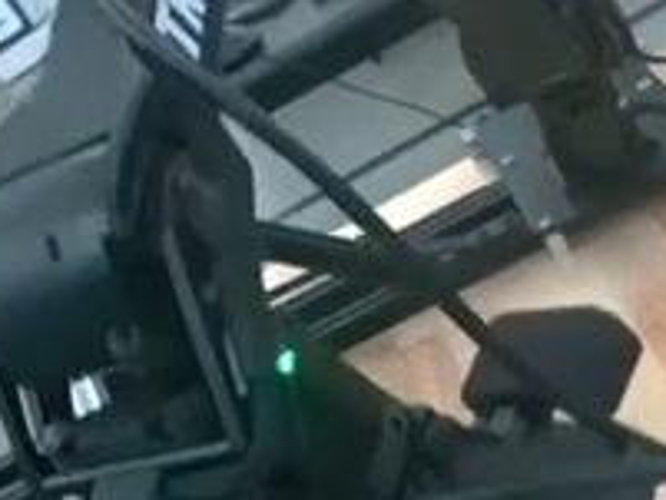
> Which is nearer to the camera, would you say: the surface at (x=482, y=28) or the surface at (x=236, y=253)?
the surface at (x=236, y=253)
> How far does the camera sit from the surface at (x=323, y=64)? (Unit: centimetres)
117.3 cm
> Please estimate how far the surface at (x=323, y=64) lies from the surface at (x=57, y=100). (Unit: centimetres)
89.3 cm
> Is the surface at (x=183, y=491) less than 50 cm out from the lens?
yep
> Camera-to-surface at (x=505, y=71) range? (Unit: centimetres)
67.1 cm
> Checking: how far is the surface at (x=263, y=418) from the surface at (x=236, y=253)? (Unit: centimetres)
4.3 cm
